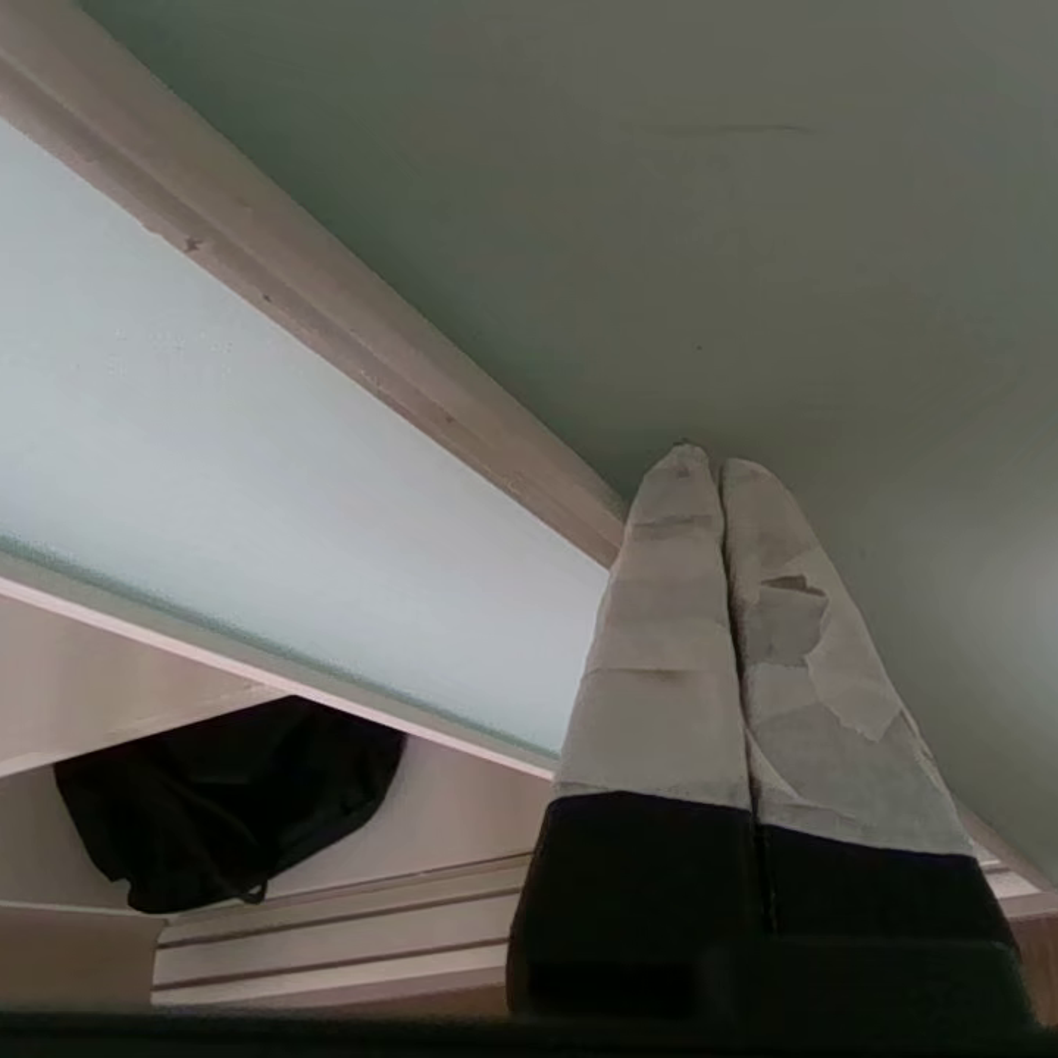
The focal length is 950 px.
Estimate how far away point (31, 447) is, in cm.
18.4
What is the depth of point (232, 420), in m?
0.178
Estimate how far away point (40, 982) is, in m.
0.909
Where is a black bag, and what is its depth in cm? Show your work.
Pixel: (218, 798)
Endpoints: (89, 852), (397, 763)
Apparent size = √((397 − 89)² + (852 − 763)²) = 321 px
Real size ≈ 32.8 cm
Distance = focal length × real size / apparent size = 950 × 32.8 / 321 = 97.1 cm
